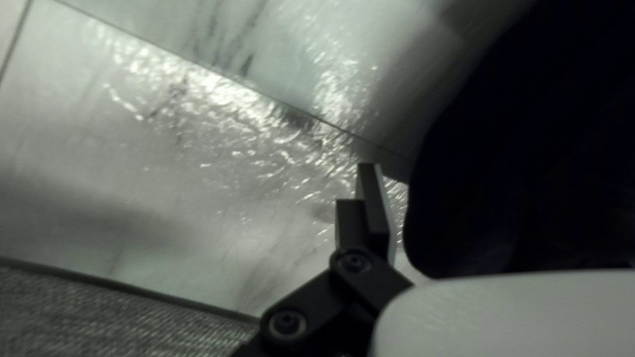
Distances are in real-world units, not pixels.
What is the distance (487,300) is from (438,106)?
10.8 cm

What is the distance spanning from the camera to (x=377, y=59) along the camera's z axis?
0.147 metres

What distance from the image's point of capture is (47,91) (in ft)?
0.389

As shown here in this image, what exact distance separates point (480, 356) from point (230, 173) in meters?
0.111

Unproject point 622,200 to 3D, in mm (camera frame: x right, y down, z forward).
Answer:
(78, 6, 116)

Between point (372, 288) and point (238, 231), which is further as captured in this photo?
point (238, 231)

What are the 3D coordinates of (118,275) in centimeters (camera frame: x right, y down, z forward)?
(-7.8, 3.8, 17.7)

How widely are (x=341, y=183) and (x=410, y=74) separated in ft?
0.170

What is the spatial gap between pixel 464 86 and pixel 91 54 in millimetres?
121

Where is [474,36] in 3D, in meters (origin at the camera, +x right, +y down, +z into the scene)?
(0.054, -0.049, 0.154)

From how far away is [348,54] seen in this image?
0.142 meters

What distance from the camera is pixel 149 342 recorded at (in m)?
0.155

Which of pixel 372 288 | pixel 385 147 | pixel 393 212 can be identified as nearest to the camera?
pixel 372 288

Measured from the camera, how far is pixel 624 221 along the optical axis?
0.117 metres

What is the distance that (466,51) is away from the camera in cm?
15.7

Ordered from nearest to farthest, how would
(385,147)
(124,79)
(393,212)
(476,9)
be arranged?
1. (124,79)
2. (476,9)
3. (385,147)
4. (393,212)

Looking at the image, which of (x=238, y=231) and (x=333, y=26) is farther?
(x=238, y=231)

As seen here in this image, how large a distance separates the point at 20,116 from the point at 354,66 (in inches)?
3.85

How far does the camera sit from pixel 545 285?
3.08 inches

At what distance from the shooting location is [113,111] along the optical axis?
5.06 inches

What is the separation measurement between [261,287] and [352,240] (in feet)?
0.361

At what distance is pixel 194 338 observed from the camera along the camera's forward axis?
0.563 feet

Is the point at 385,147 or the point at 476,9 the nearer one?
the point at 476,9
